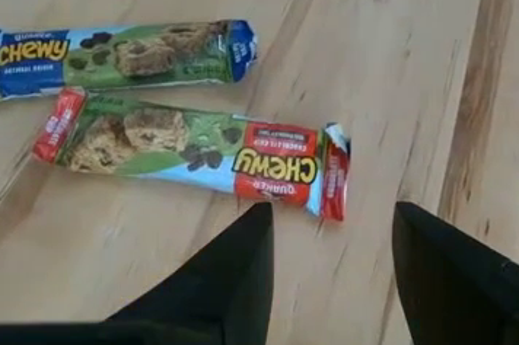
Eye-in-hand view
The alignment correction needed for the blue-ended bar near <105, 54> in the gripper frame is 9.4 cm to the left and 1.7 cm up.
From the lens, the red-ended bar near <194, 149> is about 19.5 cm away.
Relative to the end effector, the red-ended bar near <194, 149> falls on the left.
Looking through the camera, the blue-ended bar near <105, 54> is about 21.9 cm away.
